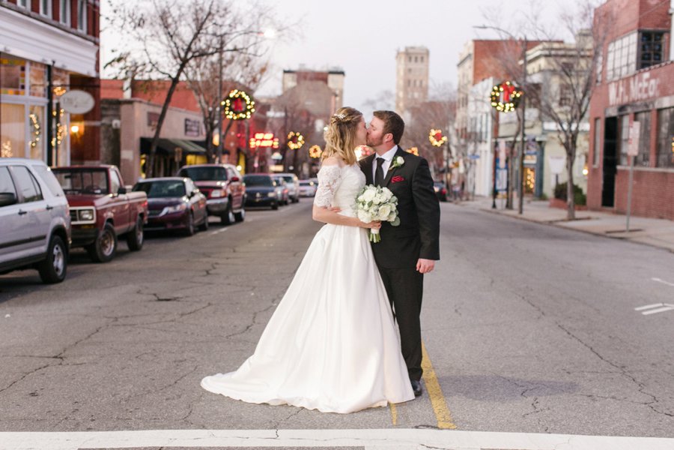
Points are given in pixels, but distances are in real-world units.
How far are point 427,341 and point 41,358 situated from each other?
364 cm

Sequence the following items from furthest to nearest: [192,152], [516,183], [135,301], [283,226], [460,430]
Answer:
1. [516,183]
2. [192,152]
3. [283,226]
4. [135,301]
5. [460,430]

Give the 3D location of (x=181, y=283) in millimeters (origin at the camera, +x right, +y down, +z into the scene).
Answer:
(-2337, 884, 13500)

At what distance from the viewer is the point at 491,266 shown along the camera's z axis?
53.2 feet

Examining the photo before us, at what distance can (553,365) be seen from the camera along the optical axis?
25.7 feet

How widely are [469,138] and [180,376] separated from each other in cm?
6937

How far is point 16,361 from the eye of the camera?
7.89 meters

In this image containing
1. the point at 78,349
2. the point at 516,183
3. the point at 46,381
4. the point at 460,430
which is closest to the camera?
the point at 460,430

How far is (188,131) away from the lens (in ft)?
184

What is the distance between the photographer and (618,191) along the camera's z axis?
127 ft

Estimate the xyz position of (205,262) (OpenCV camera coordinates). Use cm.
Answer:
(-244, 70, 1666)

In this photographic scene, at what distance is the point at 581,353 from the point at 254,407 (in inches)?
141

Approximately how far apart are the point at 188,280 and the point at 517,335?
6278 mm

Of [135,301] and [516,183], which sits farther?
[516,183]

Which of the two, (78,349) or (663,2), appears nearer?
(78,349)

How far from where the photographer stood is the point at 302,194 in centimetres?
7181

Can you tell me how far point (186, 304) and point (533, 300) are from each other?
457cm

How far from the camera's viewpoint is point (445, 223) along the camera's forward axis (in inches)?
1222

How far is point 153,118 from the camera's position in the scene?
48.5 meters

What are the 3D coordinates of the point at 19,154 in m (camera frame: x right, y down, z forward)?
(-9.74, -2.17, 27.56)

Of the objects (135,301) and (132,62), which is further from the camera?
(132,62)

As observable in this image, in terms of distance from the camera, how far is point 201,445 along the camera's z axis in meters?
5.38

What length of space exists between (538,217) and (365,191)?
108ft
